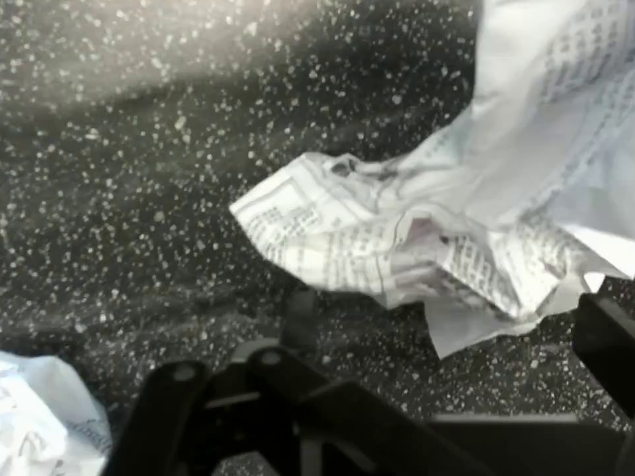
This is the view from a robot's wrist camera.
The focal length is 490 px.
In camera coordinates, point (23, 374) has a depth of 199 millimetres.
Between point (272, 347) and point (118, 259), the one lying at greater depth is point (118, 259).
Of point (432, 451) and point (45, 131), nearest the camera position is point (432, 451).
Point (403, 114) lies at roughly 183 millimetres from the camera.
